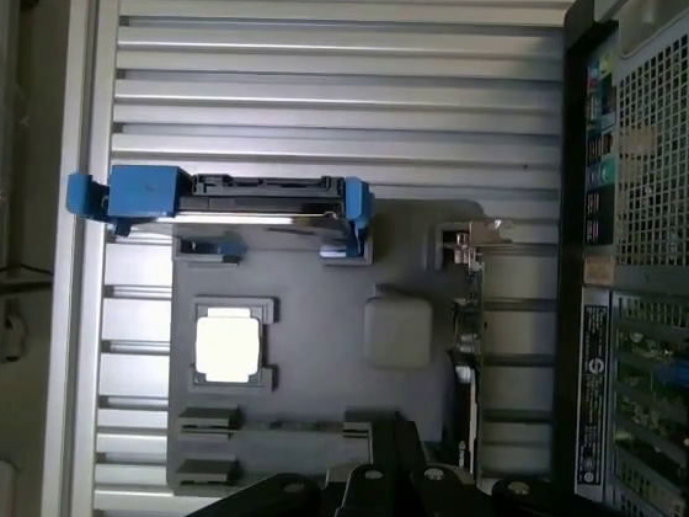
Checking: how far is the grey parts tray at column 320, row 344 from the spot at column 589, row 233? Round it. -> 8 in
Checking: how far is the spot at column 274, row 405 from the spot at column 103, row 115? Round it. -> 10 in
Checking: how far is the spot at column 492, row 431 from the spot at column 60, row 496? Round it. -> 12 in
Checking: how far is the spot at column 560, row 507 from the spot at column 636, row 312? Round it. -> 10 in
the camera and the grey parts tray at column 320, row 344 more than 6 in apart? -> Yes
